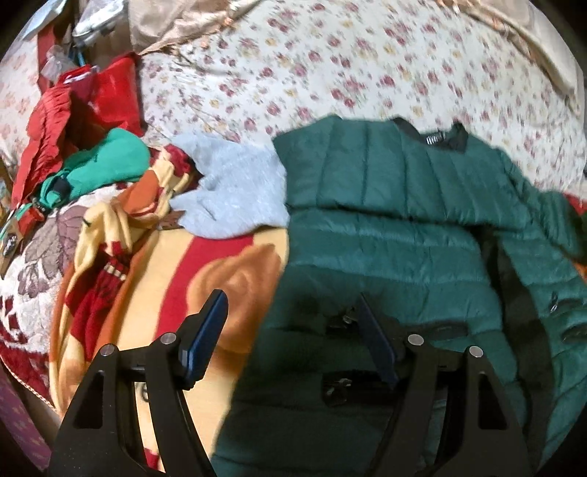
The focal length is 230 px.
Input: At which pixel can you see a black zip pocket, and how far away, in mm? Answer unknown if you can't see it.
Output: [437, 330], 126 mm
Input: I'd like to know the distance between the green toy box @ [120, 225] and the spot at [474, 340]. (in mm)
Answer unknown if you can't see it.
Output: unknown
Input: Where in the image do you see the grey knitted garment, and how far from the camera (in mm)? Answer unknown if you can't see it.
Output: [235, 195], 328 mm
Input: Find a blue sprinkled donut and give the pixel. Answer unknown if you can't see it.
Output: unknown
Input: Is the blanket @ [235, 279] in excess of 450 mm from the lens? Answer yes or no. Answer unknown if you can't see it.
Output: No.
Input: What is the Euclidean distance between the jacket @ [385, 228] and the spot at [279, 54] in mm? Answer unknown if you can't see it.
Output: Roughly 420 mm.
